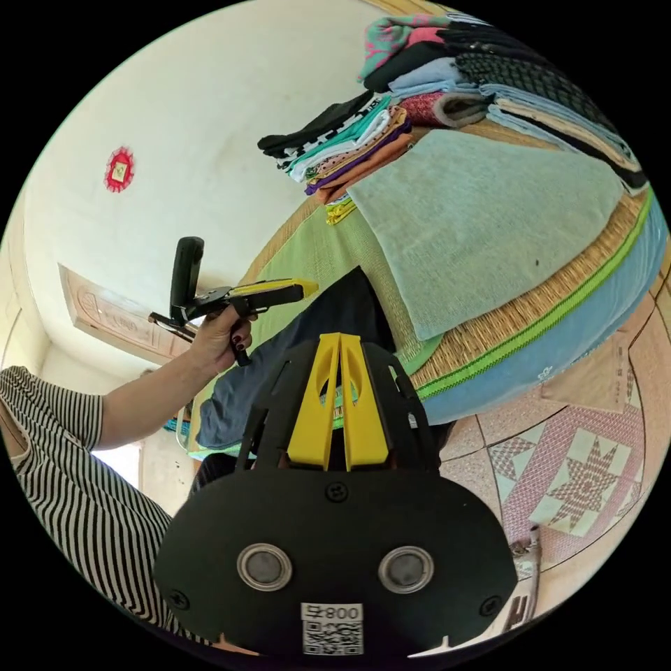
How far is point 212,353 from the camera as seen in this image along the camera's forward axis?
26.0 centimetres

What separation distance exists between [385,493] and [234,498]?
0.042 m

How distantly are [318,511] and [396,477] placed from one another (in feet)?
0.079

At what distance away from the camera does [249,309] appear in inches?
9.82

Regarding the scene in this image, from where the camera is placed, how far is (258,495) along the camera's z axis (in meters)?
0.042

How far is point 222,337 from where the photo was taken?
0.255m

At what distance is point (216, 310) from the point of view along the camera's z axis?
9.56 inches

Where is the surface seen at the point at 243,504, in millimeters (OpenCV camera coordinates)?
(-26, 44, 39)

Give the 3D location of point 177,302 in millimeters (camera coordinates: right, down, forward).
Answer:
(-224, -53, 215)

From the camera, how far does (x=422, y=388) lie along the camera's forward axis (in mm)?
209

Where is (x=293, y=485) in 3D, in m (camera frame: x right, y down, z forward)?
(-0.013, 0.040, 0.045)

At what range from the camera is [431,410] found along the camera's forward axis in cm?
22.2

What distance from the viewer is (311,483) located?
0.046 metres

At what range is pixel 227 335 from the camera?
25.9 cm
